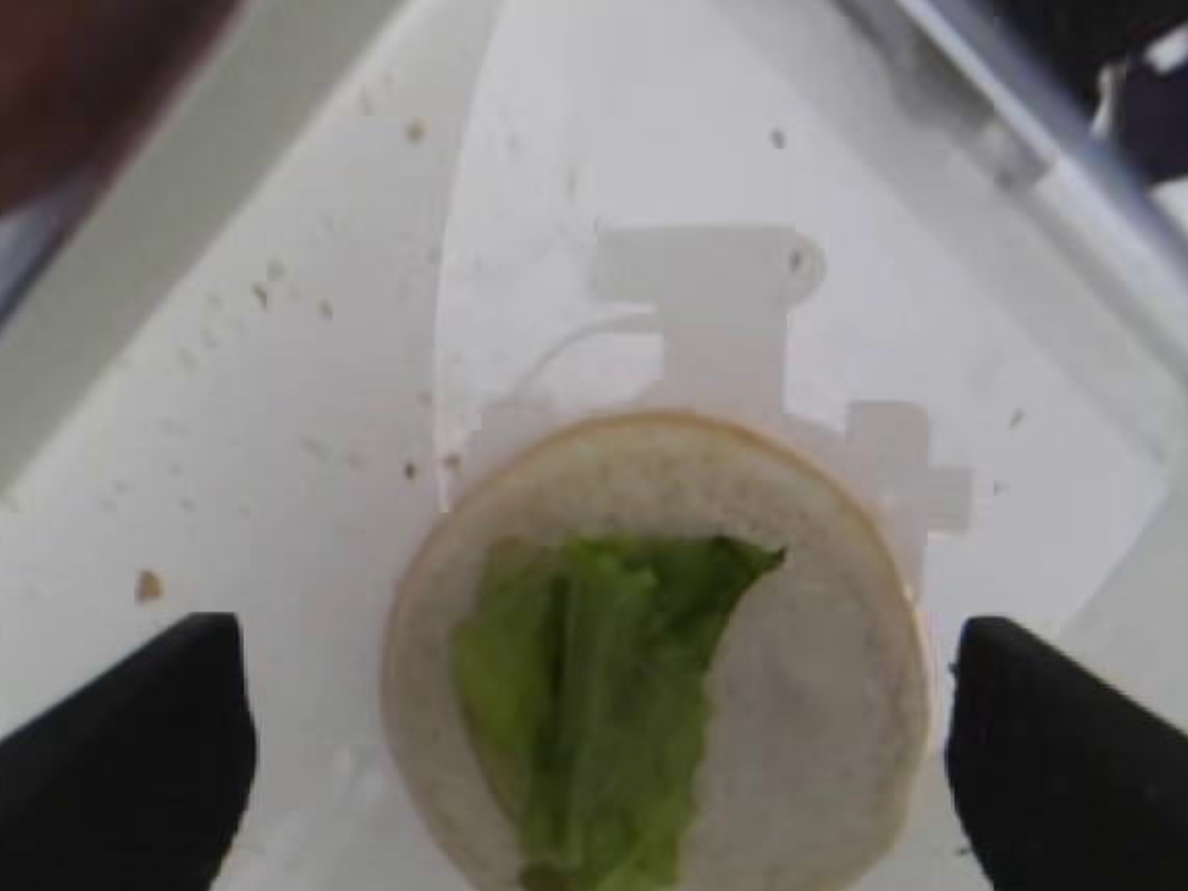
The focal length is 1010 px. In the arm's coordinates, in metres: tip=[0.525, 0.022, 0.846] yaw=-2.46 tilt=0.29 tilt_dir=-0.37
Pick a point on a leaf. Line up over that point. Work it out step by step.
Leaf: pixel (594, 722)
Where the gripper would land: (628, 617)
Offset right in the picture ≈ -0.005 m
Offset up in the picture ≈ -0.018 m
Picture right, in the arm's axes = (cos(yaw), sin(yaw)) = (cos(-2.46), sin(-2.46)) = (-0.777, -0.630)
Picture up, in the arm's axes = (-sin(yaw), cos(yaw)) = (0.630, -0.777)
Move = offset right × picture right + offset up × picture up = -0.005 × (-0.777, -0.630) + (-0.018) × (0.630, -0.777) = (-0.007, 0.017) m
Target = tip + move = (0.525, 0.022) + (-0.007, 0.017) = (0.518, 0.039) m
Distance to move = √((-0.007)² + 0.017²) = 0.018 m
Lined up before the move (within 0.02 m)? 0.018 < 0.02, so yes
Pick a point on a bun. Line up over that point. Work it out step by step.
Bun: pixel (825, 674)
Where the gripper would land: (628, 617)
Offset right in the picture ≈ 0.031 m
Offset up in the picture ≈ -0.017 m
Picture right, in the arm's axes = (cos(yaw), sin(yaw)) = (cos(-2.46), sin(-2.46)) = (-0.777, -0.630)
Picture up, in the arm's axes = (-sin(yaw), cos(yaw)) = (0.630, -0.777)
Move = offset right × picture right + offset up × picture up = 0.031 × (-0.777, -0.630) + (-0.017) × (0.630, -0.777) = (-0.035, -0.006) m
Target = tip + move = (0.525, 0.022) + (-0.035, -0.006) = (0.490, 0.016) m
Distance to move = √((-0.035)² + (-0.006)²) = 0.036 m
Lined up before the move (within 0.02 m)? 0.036 ≥ 0.02, so no
